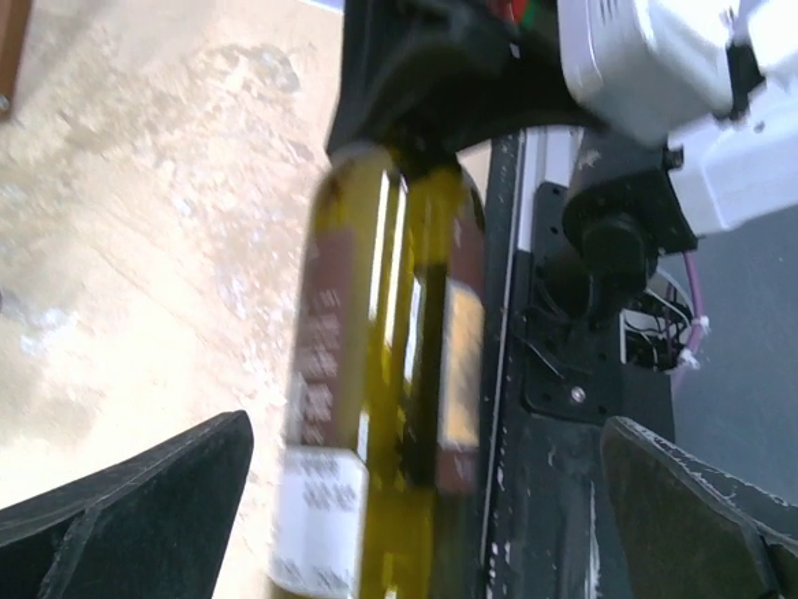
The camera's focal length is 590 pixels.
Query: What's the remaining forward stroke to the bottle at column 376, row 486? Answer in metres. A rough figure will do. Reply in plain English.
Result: To be level with the bottle at column 376, row 486, the gripper must still advance 0.01 m.
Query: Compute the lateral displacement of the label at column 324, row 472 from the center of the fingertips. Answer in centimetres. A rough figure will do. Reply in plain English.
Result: Measured left/right from the fingertips, the label at column 324, row 472 sits 4 cm left.
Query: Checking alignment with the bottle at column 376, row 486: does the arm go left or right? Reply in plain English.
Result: Relative to the end effector, the bottle at column 376, row 486 falls on the left.
